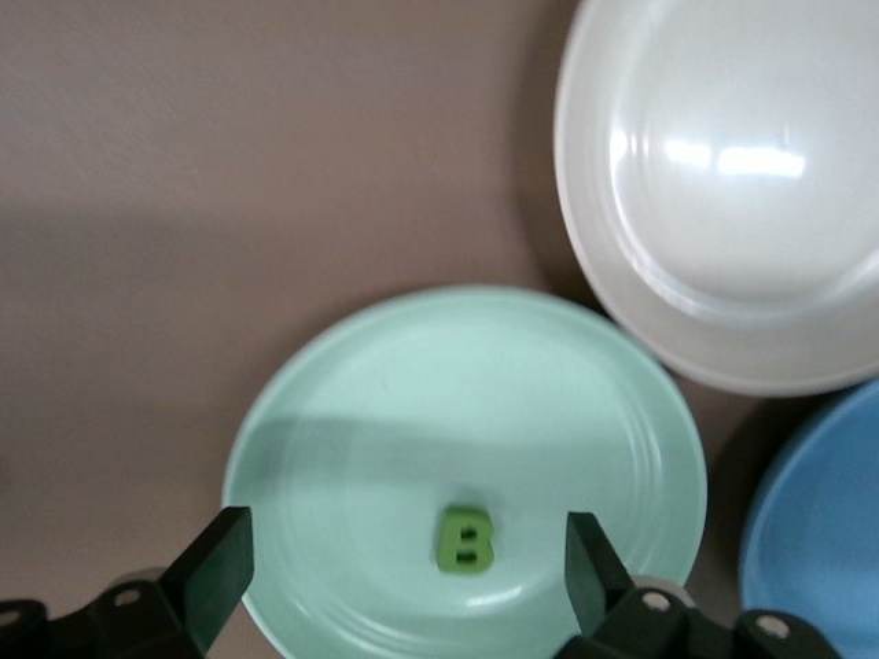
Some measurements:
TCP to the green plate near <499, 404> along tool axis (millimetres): 64
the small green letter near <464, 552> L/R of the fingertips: right
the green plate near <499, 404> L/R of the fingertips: right
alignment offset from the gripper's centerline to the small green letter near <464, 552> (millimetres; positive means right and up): 19, -40
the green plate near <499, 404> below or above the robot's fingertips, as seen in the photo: above
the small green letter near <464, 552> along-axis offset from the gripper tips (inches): 2.6
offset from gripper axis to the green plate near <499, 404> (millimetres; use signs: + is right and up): 34, 28
